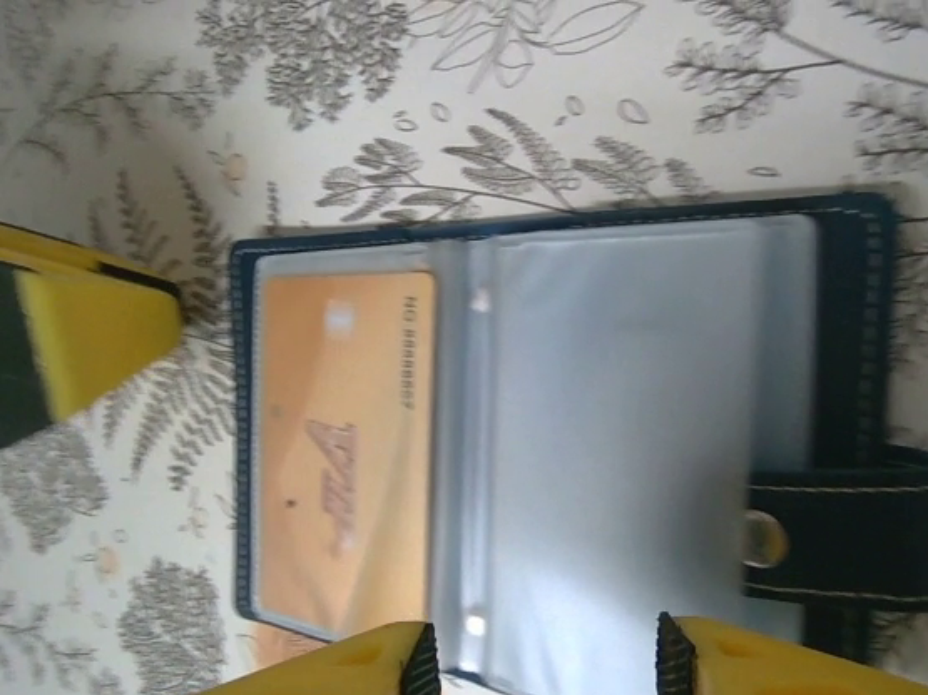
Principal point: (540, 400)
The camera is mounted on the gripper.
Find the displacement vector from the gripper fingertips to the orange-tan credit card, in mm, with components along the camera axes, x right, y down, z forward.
-48, -50, 65
